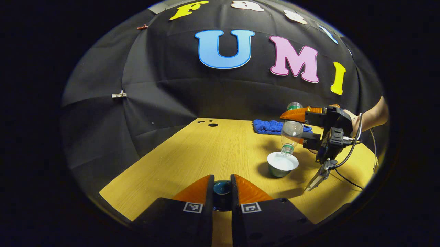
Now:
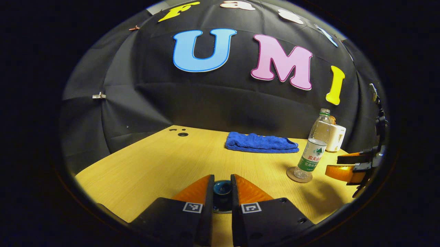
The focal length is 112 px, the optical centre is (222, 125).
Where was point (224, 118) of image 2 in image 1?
[248, 108]
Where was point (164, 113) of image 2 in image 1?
[190, 107]
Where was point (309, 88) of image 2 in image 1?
[317, 81]
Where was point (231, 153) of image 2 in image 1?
[262, 137]
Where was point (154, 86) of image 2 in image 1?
[179, 82]
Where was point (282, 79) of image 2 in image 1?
[295, 74]
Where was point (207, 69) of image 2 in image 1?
[233, 66]
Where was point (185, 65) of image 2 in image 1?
[212, 62]
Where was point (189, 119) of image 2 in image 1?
[214, 111]
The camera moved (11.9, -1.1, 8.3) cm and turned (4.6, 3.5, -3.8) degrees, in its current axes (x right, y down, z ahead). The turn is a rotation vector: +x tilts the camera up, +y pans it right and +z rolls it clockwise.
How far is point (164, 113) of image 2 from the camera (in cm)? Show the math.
Match in image 1: (190, 107)
Lens distortion: too large to triangulate
Depth ≈ 62.8 cm
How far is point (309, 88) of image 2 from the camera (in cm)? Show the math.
Match in image 1: (317, 81)
Lens distortion: too large to triangulate
Depth ≈ 44.7 cm
